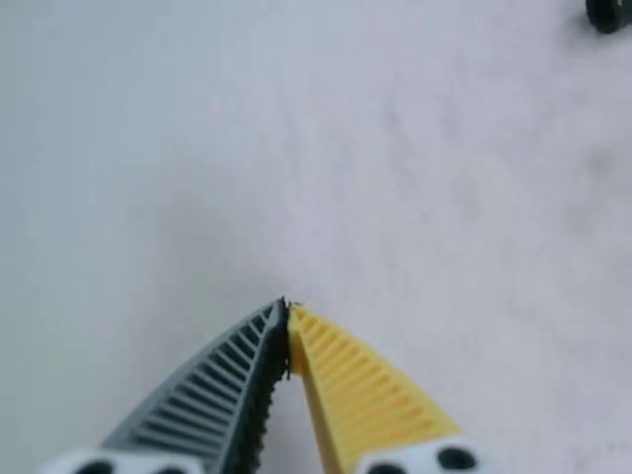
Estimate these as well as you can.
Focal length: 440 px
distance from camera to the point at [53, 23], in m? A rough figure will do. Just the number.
0.33
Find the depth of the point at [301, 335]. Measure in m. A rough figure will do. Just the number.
0.12
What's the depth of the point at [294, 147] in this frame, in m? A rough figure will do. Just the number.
0.21
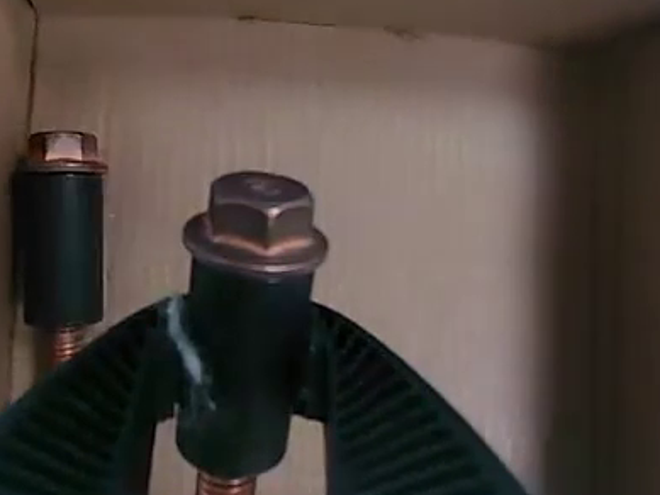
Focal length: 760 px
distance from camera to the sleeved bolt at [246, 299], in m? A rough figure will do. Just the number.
0.11
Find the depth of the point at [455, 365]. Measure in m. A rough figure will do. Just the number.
0.21
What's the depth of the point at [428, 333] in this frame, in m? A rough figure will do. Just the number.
0.21
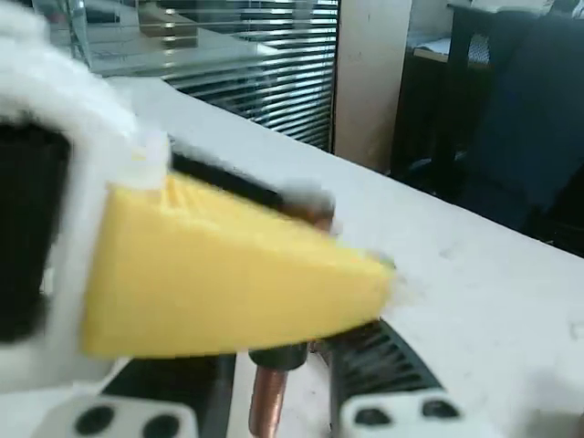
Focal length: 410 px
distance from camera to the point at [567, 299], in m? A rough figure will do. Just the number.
0.35
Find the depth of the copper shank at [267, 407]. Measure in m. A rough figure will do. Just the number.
0.13
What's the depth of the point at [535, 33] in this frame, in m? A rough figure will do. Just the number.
0.55
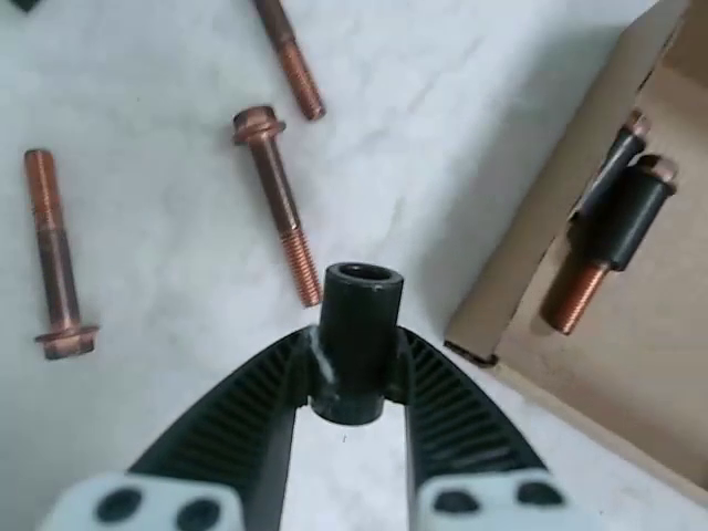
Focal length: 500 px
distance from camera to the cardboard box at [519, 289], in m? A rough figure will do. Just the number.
0.17
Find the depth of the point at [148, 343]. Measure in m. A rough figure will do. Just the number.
0.19
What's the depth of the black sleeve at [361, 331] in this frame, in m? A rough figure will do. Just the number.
0.12
